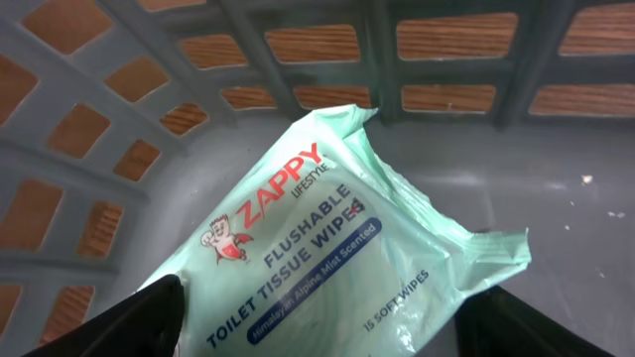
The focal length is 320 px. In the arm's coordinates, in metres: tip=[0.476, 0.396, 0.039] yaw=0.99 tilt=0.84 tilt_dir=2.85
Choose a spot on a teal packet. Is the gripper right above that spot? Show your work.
Teal packet: at (327, 269)
Spot straight below the gripper: (315, 293)
Error right in the picture ≈ 0.005 m
Error up in the picture ≈ 0.007 m
Picture right, in the arm's axes = (cos(yaw), sin(yaw)) = (cos(0.99), sin(0.99)) = (0.549, 0.836)
Picture up, in the arm's axes = (-sin(yaw), cos(yaw)) = (-0.836, 0.549)
Move = error right × picture right + error up × picture up = 0.005 × (0.549, 0.836) + 0.007 × (-0.836, 0.549) = (-0.003, 0.008) m
New position = tip + move = (0.476, 0.396) + (-0.003, 0.008) = (0.473, 0.404) m
Length of the move = √((-0.003)² + 0.008²) = 0.009 m
Lined up (within 0.02 m)? 0.009 < 0.02, so yes
